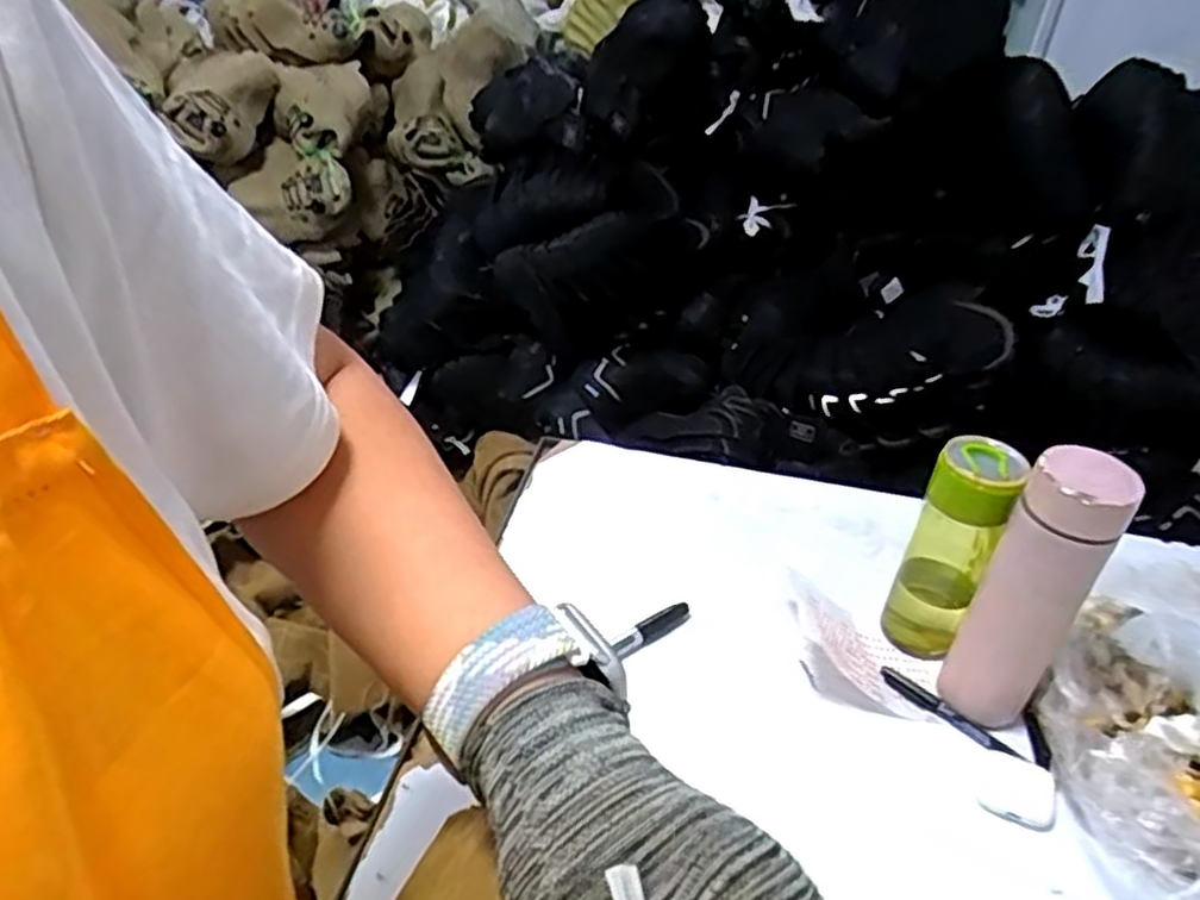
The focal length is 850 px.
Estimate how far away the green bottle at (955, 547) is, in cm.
68.3
